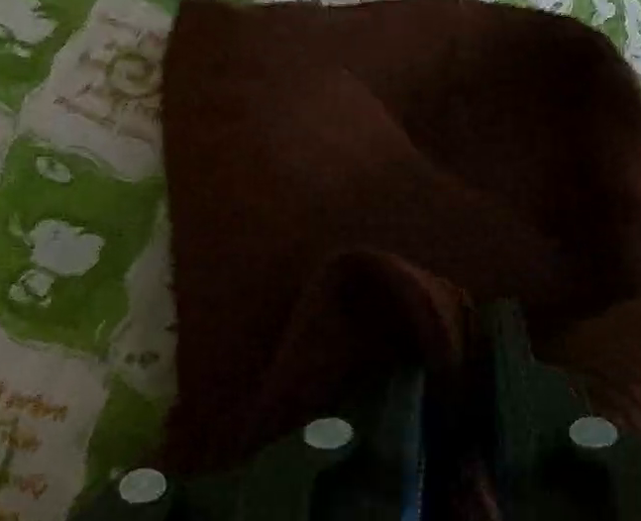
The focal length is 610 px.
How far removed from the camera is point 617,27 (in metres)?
0.25

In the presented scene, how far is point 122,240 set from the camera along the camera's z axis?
0.434 ft

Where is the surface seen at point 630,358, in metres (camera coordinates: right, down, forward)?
(0.067, 0.024, 0.122)

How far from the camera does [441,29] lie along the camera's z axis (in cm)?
17.8

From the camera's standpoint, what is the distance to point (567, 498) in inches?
2.85

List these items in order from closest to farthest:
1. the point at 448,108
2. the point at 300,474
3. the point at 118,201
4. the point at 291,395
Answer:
the point at 300,474
the point at 291,395
the point at 118,201
the point at 448,108

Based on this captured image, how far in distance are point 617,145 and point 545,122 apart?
0.03 meters

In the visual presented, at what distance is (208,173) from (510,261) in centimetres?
7.7

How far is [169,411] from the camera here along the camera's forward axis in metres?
0.12

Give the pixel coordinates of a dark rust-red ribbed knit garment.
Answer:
[466, 167]

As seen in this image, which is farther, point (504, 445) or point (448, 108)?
point (448, 108)

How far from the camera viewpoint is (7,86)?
0.419 feet

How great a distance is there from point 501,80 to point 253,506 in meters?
0.15

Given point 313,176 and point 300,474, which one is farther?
point 313,176

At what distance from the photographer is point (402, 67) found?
0.554ft

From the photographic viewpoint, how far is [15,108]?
0.419 ft

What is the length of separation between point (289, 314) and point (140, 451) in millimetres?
43

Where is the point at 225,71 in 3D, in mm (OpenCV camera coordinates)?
(-24, -44, 141)
